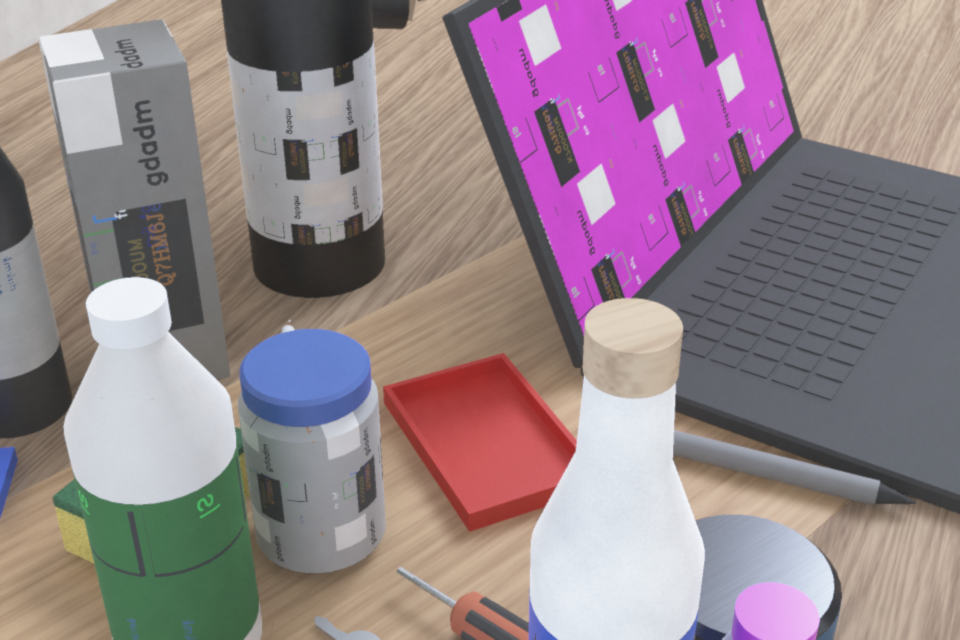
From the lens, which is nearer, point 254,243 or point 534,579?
point 534,579

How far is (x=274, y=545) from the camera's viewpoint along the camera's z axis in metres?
0.624

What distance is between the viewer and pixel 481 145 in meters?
1.016

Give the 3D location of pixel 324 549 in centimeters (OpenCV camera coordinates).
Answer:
(-7.4, 10.9, 61.8)

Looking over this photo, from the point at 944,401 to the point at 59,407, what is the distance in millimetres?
494

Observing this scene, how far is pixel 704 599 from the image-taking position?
572 millimetres

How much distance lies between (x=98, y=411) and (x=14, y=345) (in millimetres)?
215

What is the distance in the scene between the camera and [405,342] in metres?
0.796

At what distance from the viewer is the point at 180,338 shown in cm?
74.0

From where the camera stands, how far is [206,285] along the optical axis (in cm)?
72.9

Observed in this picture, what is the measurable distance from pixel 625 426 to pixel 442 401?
344mm

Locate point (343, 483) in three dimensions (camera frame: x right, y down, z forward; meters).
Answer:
(-0.063, 0.075, 0.601)

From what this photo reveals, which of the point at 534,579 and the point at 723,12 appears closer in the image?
the point at 534,579

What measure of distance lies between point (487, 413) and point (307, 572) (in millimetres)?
153

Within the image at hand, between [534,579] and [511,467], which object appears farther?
[511,467]

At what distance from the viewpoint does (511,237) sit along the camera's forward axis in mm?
900

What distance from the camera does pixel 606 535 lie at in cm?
42.3

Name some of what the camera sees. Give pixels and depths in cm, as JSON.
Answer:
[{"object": "box", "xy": [138, 171], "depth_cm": 67.8}, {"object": "jar", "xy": [312, 450], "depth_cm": 58.4}]
